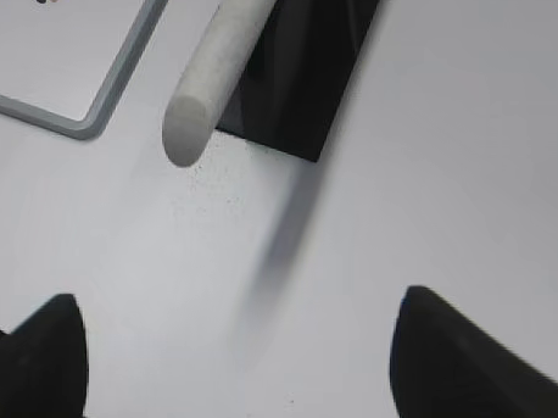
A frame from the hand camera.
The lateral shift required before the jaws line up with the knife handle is 0.5 cm to the left.
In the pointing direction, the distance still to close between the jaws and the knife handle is 12.6 cm.
